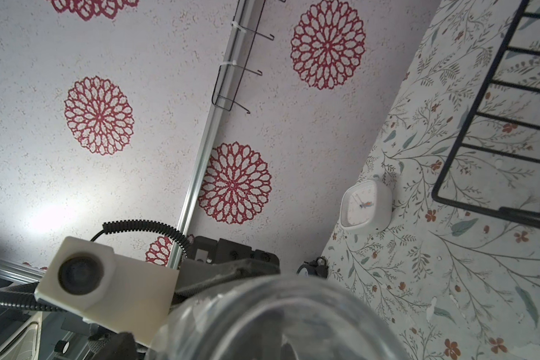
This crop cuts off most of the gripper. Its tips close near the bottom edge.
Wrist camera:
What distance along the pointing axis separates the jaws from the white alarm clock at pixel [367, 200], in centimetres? ~35.4 cm
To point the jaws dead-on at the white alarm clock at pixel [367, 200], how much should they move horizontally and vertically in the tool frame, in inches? right by 9.5 in; down by 4.0 in
